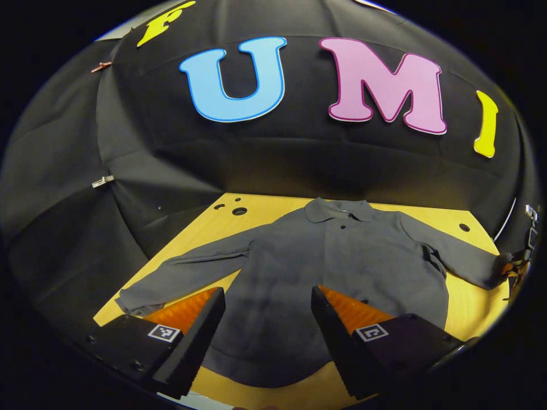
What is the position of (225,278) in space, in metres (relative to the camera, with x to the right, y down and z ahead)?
(-0.104, 0.183, 0.359)

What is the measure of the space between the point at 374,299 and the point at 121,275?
0.92 m

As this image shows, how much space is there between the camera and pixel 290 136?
0.48 metres

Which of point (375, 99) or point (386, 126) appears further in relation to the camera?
point (386, 126)

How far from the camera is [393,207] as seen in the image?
0.55 meters

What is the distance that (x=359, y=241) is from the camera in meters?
0.41

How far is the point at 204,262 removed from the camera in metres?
0.40

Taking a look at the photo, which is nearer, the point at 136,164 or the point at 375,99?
the point at 375,99

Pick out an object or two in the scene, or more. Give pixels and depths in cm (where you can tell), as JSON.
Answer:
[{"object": "grey long-sleeved shirt", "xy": [336, 267], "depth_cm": 34.6}, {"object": "yellow wooden table", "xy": [473, 310]}]

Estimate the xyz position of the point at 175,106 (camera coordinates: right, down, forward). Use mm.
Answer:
(-331, -387, 470)

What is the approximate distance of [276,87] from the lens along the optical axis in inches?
14.89

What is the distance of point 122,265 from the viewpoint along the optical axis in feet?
1.83

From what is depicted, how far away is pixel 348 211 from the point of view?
54.3 centimetres

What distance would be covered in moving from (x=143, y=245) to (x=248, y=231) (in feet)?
1.89

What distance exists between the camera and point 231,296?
308 mm

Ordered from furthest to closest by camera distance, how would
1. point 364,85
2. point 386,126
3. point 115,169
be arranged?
point 115,169
point 386,126
point 364,85

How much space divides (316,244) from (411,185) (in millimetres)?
390

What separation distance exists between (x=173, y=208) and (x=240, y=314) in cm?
66.3
